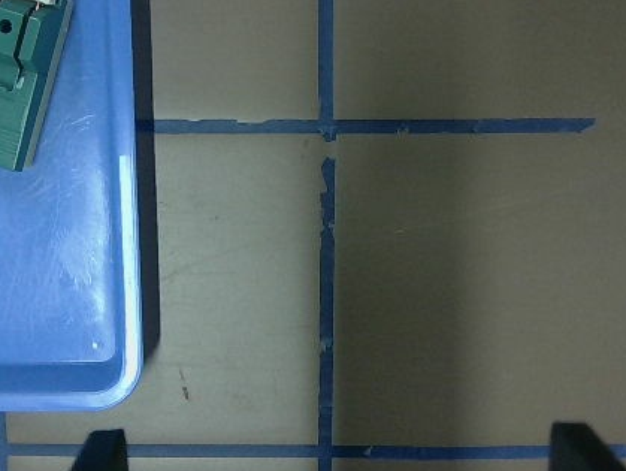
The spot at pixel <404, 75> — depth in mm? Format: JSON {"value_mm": 476}
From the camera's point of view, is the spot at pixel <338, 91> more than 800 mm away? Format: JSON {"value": false}
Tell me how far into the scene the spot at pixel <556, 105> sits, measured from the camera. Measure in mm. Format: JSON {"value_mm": 484}
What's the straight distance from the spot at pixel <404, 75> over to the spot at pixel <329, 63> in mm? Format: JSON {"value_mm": 52}
